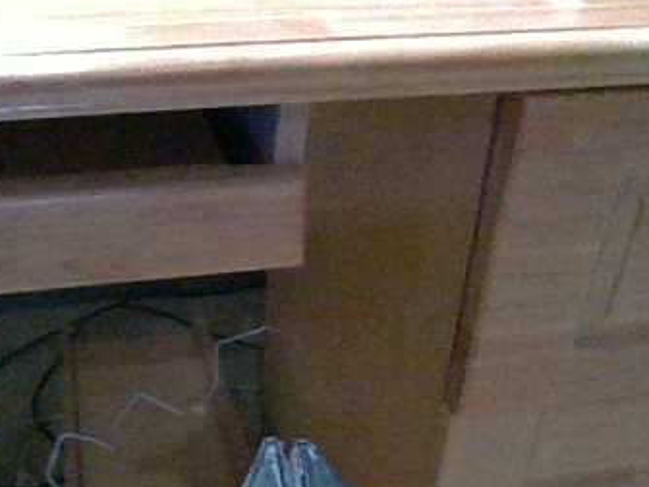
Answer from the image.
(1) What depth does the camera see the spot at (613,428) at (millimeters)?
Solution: 505
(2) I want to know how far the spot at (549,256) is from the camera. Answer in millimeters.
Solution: 424
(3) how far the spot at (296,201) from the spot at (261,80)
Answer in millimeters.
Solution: 61
